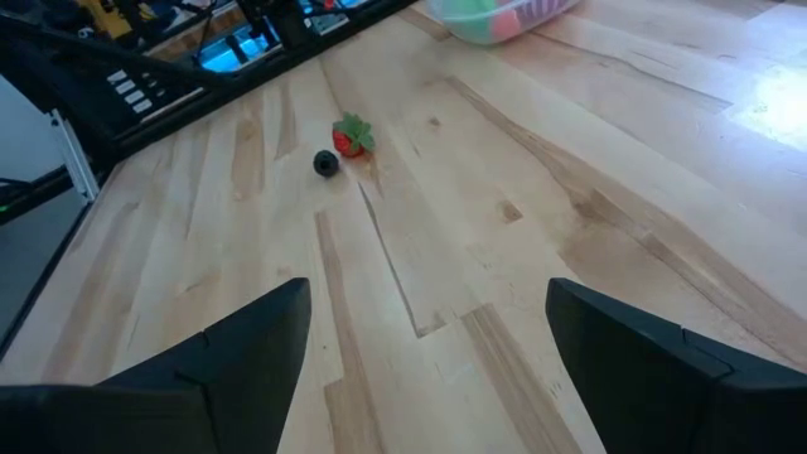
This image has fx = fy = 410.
Q: Does the red strawberry seen at (354, 143) measure over 0.079 metres across? True or false?
A: false
Q: Considering the location of the small dark ball seen at (325, 162), what displacement along the camera's left/right, up/down and forward/back would the red strawberry seen at (354, 143) need to reach it?
A: left 0.026 metres, down 0.017 metres, back 0.000 metres
